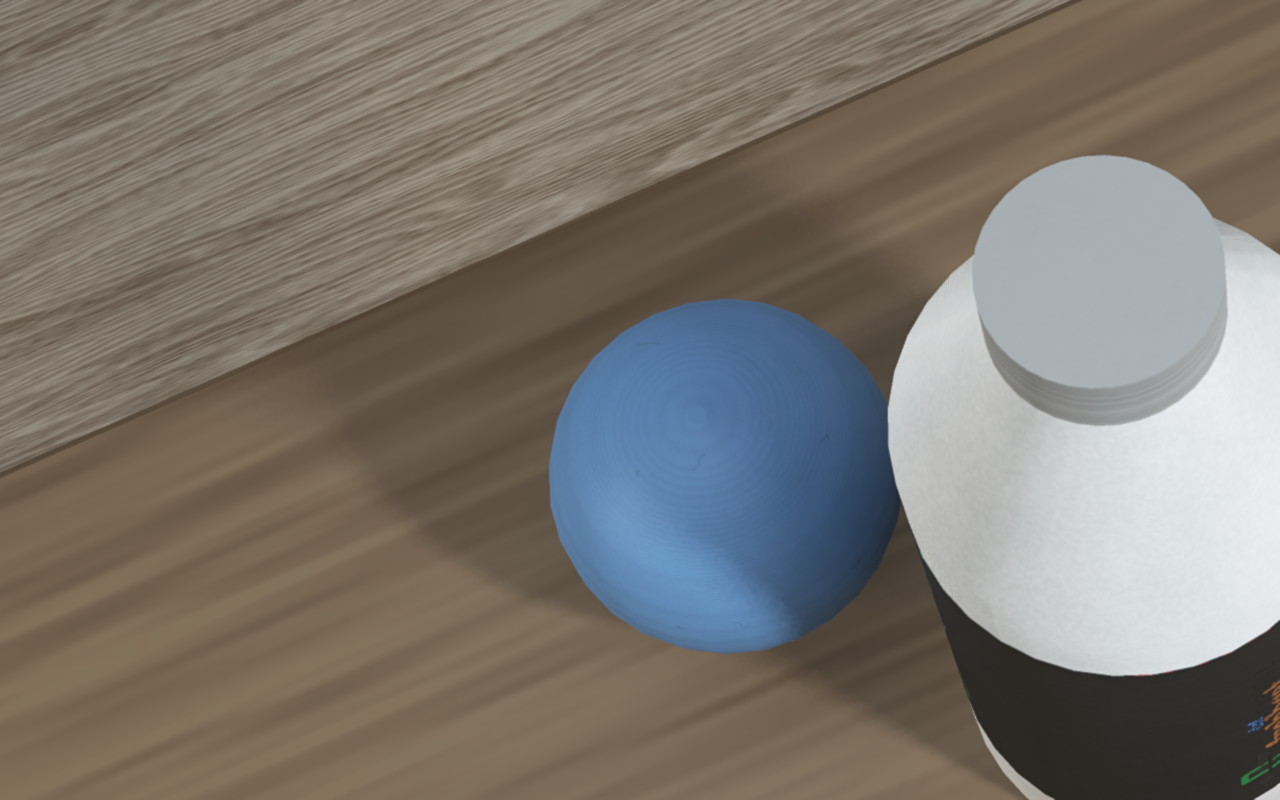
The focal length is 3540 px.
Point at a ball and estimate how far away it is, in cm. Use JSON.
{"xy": [724, 476], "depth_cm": 53.9}
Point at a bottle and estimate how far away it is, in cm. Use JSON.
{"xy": [1104, 486], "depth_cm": 43.9}
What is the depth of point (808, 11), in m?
1.651
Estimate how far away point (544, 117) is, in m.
1.656
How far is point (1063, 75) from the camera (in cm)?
61.3
